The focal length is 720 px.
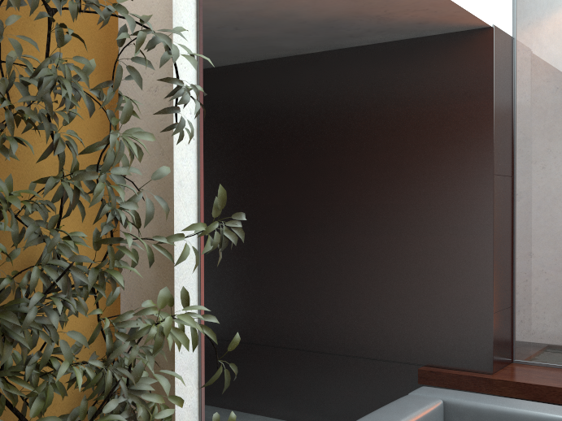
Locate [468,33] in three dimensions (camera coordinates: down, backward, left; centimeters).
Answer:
(-123, -506, -131)

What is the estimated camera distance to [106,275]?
81.2 inches

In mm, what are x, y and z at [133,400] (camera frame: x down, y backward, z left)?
(532, -2009, 412)

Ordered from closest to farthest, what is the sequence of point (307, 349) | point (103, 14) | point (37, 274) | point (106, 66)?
1. point (37, 274)
2. point (103, 14)
3. point (106, 66)
4. point (307, 349)

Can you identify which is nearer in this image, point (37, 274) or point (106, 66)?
point (37, 274)

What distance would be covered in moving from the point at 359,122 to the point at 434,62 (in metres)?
0.72

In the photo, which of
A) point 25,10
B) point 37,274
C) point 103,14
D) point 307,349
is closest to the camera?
point 37,274

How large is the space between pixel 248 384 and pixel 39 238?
4.47 m

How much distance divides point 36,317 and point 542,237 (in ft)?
13.9

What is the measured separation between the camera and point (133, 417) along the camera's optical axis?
2.02 m

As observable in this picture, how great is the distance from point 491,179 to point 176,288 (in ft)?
10.5

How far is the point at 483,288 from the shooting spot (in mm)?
4997

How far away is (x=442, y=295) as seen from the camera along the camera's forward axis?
5.16 metres

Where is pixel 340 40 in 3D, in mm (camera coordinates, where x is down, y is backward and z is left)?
(-1258, -5353, -439)

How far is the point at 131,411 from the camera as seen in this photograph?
6.58ft

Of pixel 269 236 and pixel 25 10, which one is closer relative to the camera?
pixel 25 10

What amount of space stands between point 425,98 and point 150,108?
10.7 ft

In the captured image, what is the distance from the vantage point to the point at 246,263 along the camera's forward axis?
20.2 ft

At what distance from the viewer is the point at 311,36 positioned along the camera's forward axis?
5249mm

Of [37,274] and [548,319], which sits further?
[548,319]

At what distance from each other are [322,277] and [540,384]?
182 cm

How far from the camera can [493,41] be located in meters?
4.96

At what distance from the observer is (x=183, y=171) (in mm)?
2368
